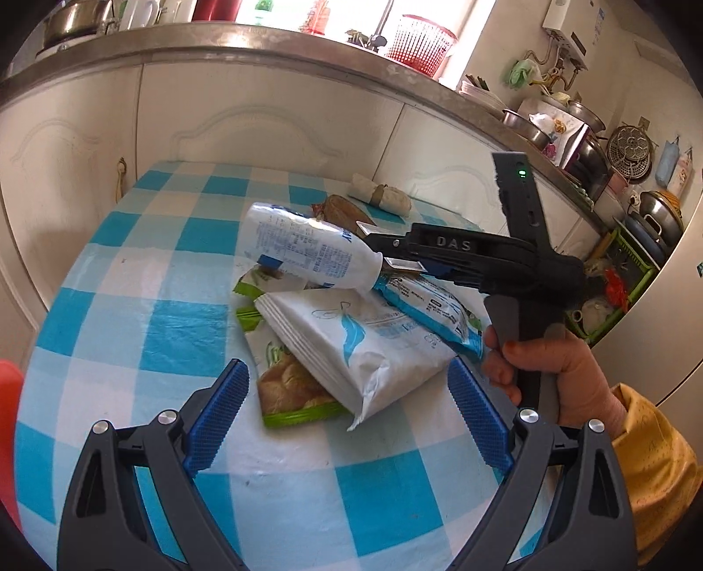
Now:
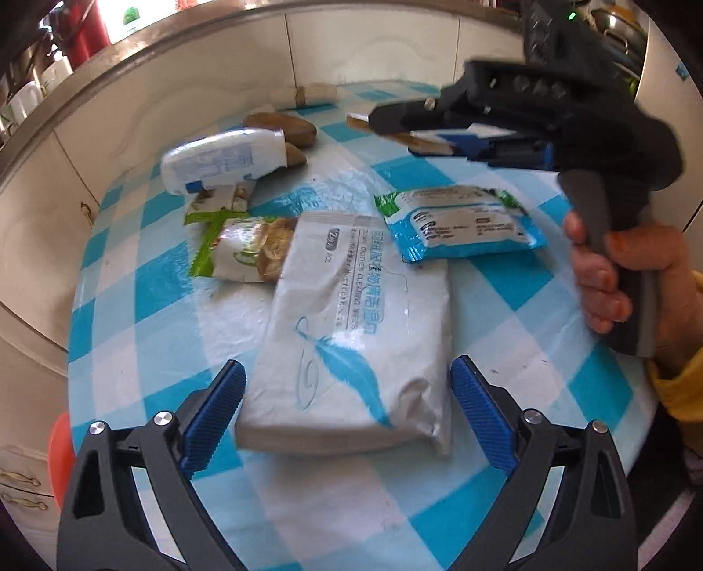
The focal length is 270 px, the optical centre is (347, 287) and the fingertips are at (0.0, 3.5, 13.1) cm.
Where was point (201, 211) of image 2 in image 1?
[258, 288]
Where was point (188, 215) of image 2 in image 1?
[241, 283]
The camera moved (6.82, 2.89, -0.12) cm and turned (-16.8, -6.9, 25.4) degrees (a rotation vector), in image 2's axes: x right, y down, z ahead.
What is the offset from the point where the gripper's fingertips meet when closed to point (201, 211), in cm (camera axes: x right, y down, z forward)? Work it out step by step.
In image 1: (258, 288)
Lens distortion: too large to triangulate
Estimated depth ≈ 17.8 cm
Right of the camera ≈ -11.1 cm
Down from the camera ≈ -5.7 cm
From the fingertips = (right, down, depth) - fingertips = (-11.1, -5.7, 17.8) - (0.0, 3.5, 13.1) = (-11.1, -9.2, 4.7) cm
Would closing now pinch that exact spot? no
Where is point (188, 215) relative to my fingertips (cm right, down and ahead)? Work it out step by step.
In image 1: (241, 283)
Lens distortion: too large to triangulate
Estimated depth ≈ 17.9 cm
Right of the camera ≈ -12.4 cm
Down from the camera ≈ -5.6 cm
From the fingertips = (right, down, depth) - fingertips = (-12.4, -5.6, 17.9) - (0.0, 3.5, 13.1) = (-12.4, -9.1, 4.8) cm
Would closing now pinch that exact spot? no
